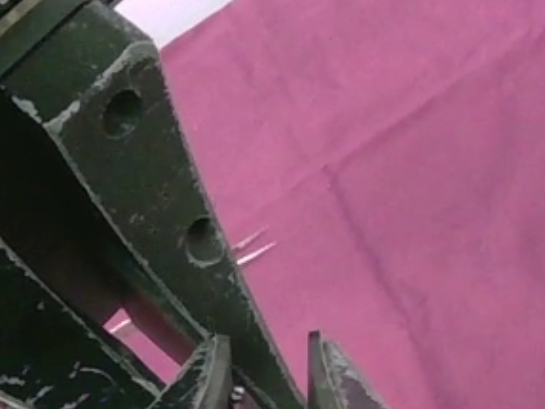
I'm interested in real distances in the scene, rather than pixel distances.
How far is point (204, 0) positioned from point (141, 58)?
0.685m

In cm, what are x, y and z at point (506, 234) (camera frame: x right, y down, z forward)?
(12.8, 1.7, 44.8)

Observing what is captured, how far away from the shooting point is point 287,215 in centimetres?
54.2

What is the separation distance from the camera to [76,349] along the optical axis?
137mm

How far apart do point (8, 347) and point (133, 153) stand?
3.6 cm

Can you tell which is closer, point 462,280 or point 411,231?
point 462,280

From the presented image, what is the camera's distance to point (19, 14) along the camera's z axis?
0.130 meters

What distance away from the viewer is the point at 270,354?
0.521 feet

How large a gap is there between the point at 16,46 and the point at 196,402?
5.8 cm

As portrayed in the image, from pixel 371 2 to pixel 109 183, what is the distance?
0.540 metres

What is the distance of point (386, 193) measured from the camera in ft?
1.677

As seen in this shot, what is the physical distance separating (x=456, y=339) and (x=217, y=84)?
0.334m

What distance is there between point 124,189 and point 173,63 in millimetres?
612

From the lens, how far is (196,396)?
0.363 ft

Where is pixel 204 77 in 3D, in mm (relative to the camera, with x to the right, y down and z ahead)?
(-57, -104, 691)

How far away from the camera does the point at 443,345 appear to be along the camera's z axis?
42.3 centimetres

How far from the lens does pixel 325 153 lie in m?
0.560

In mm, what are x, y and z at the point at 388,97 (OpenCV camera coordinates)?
(79, -71, 562)

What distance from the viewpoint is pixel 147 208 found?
13.7 cm
